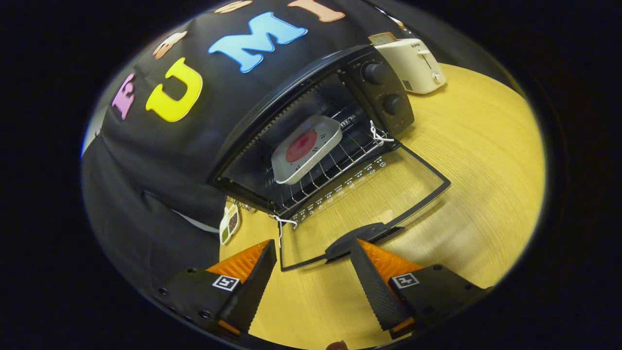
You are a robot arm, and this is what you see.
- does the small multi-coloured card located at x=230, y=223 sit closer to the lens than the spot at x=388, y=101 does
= No.
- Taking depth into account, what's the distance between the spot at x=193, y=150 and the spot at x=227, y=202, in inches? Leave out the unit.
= 13
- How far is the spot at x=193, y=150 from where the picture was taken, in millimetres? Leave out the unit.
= 565
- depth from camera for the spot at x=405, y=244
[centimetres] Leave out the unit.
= 16
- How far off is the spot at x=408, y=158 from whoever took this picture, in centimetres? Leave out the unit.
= 22
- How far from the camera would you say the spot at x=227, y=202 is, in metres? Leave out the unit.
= 0.66
